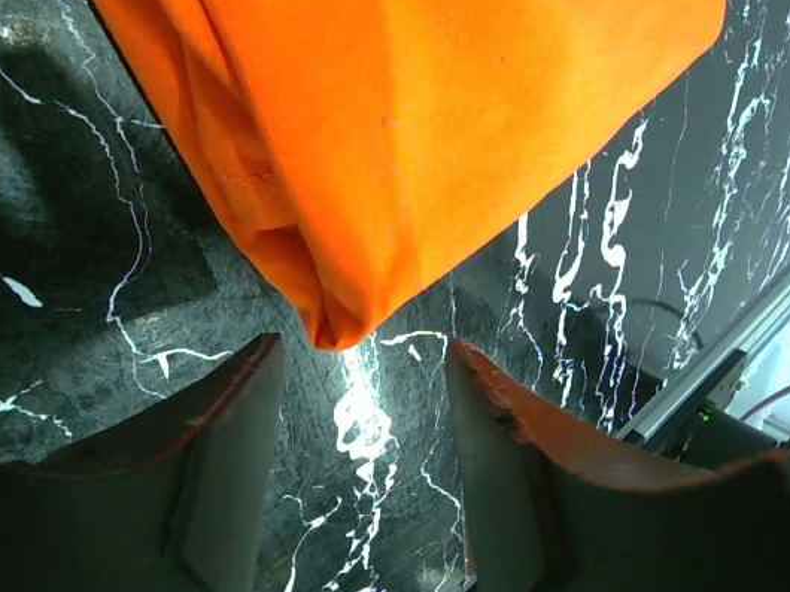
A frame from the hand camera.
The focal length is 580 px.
### aim check on the orange t-shirt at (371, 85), tolerance 2 centimetres
Write 1 for yes and 0 for no.
0

### Looking down the gripper's axis, how far ahead of the tips is the orange t-shirt? In centimeters, please.
approximately 2.8 centimetres

